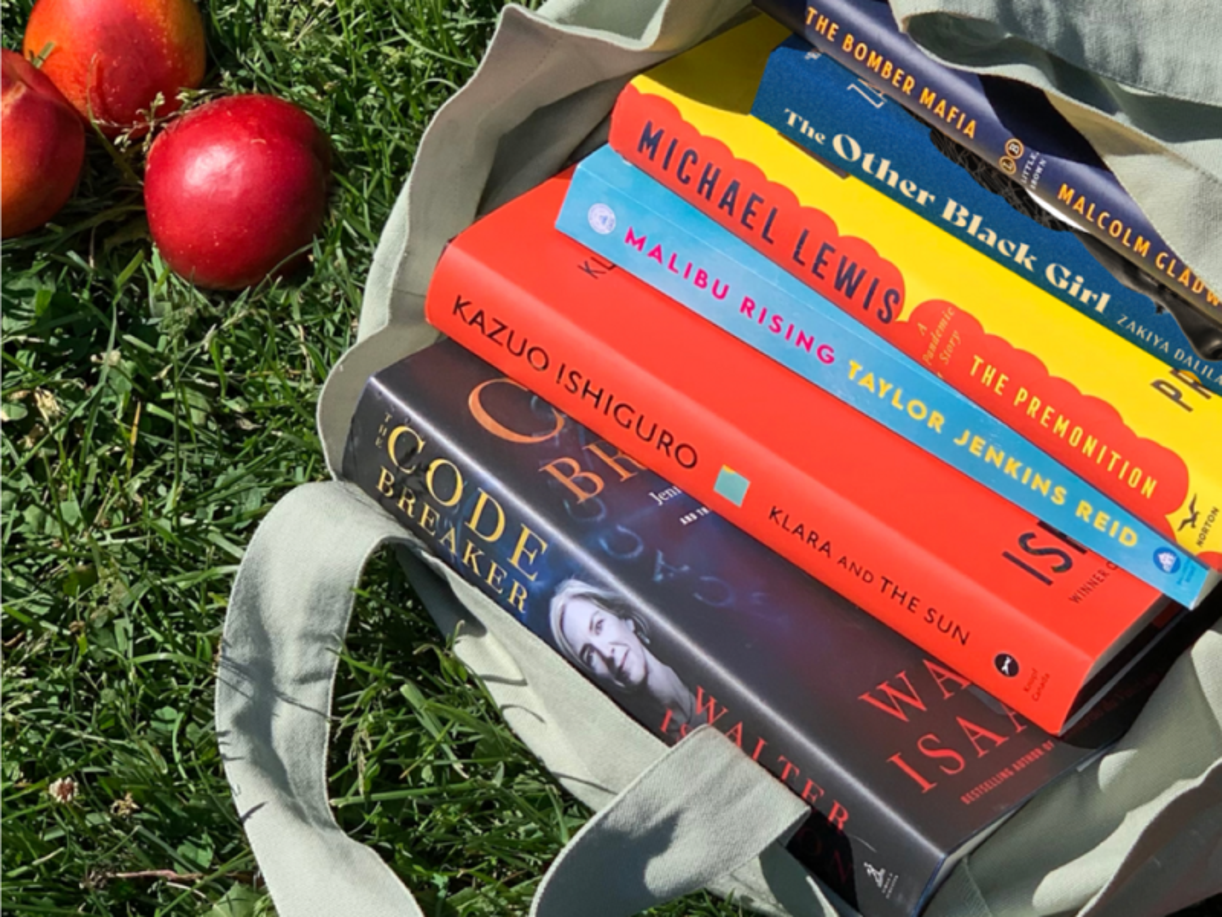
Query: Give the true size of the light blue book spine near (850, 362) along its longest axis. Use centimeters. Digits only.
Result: 21.6
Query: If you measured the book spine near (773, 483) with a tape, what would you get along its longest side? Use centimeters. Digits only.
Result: 21.5
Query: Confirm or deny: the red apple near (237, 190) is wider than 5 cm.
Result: yep
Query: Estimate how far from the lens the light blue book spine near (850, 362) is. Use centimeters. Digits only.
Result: 60.8
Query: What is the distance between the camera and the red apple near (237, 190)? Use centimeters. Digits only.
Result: 71.5
